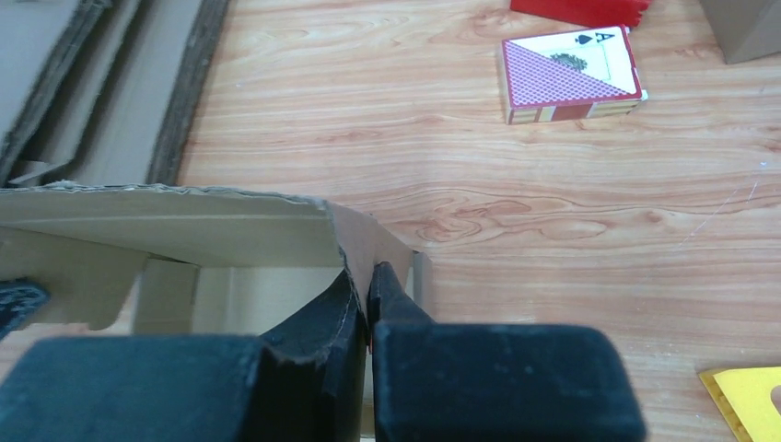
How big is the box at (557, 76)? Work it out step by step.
Actual size ≈ 9.4 cm
Endpoints: (500, 83), (635, 68)
Size in the image = √((635 − 500)² + (83 − 68)²) = 136 px
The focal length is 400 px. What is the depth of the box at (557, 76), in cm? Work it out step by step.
Distance from the camera = focal length × actual size / size in the image = 400 × 9.4 / 136 = 27.6 cm
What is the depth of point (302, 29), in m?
0.37
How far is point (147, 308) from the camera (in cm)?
24.4
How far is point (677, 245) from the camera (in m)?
0.26
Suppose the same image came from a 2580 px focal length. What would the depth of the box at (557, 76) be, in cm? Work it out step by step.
Distance from the camera = focal length × actual size / size in the image = 2580 × 9.4 / 136 = 178.3 cm
